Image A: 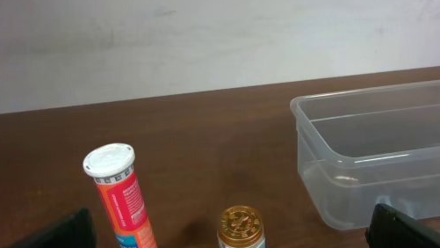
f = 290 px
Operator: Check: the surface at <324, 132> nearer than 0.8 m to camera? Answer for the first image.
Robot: yes
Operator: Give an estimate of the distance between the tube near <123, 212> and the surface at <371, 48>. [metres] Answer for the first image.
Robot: 0.617
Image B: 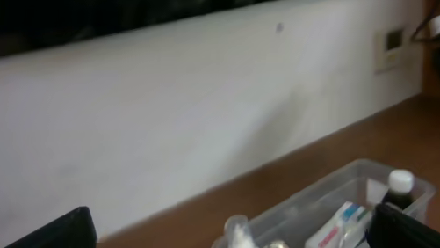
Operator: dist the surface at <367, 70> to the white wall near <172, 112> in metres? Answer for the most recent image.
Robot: 0.610
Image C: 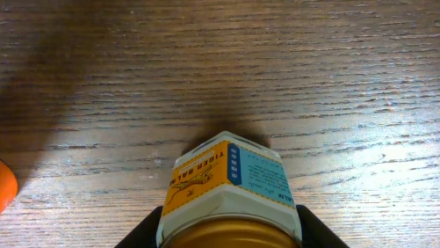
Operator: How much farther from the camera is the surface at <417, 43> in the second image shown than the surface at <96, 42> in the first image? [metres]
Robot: 0.349
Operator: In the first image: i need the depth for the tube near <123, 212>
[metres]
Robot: 0.212
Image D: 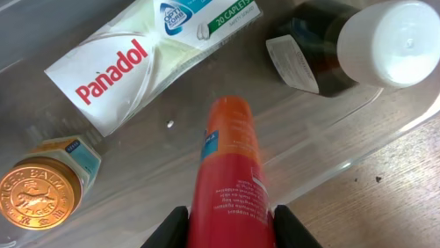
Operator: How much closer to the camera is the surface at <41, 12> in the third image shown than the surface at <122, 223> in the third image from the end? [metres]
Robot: 0.546
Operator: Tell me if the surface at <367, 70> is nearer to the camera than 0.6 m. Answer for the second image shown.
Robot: no
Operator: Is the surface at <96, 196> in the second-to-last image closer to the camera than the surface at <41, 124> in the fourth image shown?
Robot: yes
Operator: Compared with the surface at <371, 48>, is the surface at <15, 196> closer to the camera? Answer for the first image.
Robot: yes
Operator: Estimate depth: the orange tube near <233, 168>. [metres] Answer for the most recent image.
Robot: 0.095
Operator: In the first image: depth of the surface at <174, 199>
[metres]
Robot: 0.350
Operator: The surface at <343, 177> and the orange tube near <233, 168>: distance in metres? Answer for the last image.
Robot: 0.169
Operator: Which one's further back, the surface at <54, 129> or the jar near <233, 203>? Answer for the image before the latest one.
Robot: surface at <54, 129>
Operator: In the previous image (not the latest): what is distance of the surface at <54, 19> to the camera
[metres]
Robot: 0.087
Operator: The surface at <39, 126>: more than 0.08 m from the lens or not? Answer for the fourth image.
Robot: yes
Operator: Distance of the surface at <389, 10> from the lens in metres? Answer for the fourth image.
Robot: 0.089
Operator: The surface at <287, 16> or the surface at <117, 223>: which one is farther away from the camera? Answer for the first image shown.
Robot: surface at <287, 16>
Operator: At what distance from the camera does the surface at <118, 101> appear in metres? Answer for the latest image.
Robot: 0.168
